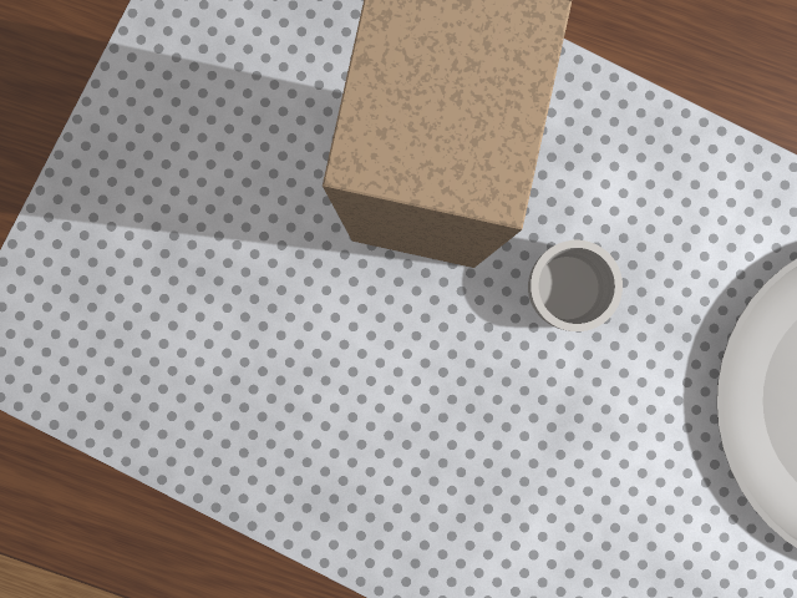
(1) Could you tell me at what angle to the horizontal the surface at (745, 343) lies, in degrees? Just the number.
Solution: 24
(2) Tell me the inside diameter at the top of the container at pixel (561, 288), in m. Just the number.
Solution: 0.044
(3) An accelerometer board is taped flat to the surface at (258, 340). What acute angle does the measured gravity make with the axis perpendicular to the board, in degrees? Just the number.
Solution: 0
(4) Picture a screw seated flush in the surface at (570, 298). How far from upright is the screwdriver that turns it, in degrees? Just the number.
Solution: 0
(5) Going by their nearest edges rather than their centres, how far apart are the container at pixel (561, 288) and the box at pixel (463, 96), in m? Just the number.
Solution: 0.032
